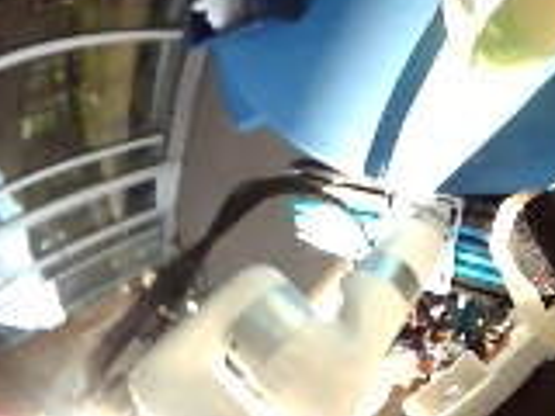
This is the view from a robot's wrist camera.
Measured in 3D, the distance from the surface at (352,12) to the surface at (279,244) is 1858mm.
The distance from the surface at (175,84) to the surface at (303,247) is 1675mm.
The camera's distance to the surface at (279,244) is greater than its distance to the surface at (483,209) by 1784mm.
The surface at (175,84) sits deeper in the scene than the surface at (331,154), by 1696mm.
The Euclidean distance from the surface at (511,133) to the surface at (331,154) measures 275mm.
